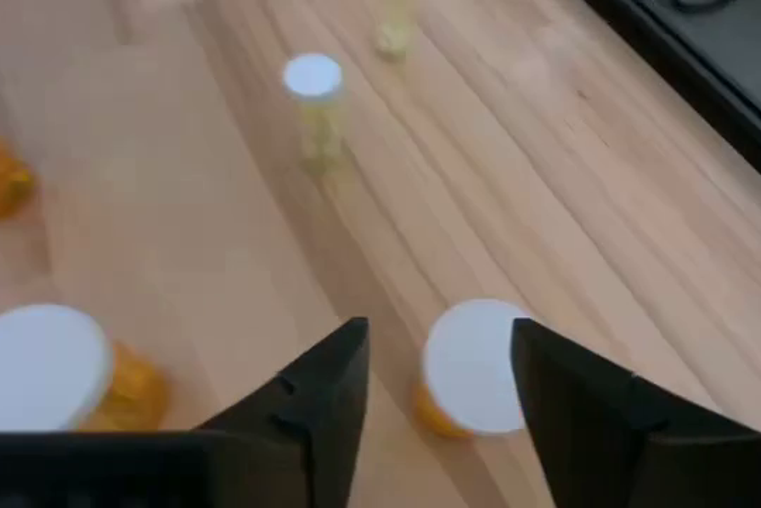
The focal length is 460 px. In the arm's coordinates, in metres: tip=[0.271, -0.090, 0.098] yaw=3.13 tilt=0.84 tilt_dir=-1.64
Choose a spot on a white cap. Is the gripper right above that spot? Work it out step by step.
White cap: pixel (467, 361)
Spot straight below the gripper: (428, 379)
Error right in the picture ≈ 0.013 m
Error up in the picture ≈ 0.006 m
Picture right, in the arm's axes = (cos(yaw), sin(yaw)) = (cos(3.13), sin(3.13)) = (-1.000, 0.012)
Picture up, in the arm's axes = (-sin(yaw), cos(yaw)) = (-0.012, -1.000)
Move = error right · picture right + error up · picture up = 0.013 · (-1.000, 0.012) + 0.006 · (-0.012, -1.000) = (-0.013, -0.006) m
Goal = tip + move = (0.271, -0.090) + (-0.013, -0.006) = (0.258, -0.096) m
Distance to move = √((-0.013)² + (-0.006)²) = 0.014 m
Lined up (within 0.02 m)? 0.014 < 0.02, so yes
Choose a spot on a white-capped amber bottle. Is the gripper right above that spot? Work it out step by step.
White-capped amber bottle: pixel (313, 72)
Spot straight below the gripper: (428, 379)
Error right in the picture ≈ -0.051 m
Error up in the picture ≈ 0.139 m
Picture right, in the arm's axes = (cos(yaw), sin(yaw)) = (cos(3.13), sin(3.13)) = (-1.000, 0.012)
Picture up, in the arm's axes = (-sin(yaw), cos(yaw)) = (-0.012, -1.000)
Move = error right · picture right + error up · picture up = -0.051 · (-1.000, 0.012) + 0.139 · (-0.012, -1.000) = (0.049, -0.140) m
Goal = tip + move = (0.271, -0.090) + (0.049, -0.140) = (0.320, -0.230) m
Distance to move = √(0.049² + (-0.140)²) = 0.148 m
Lined up (within 0.02 m)? 0.148 ≥ 0.02, so no
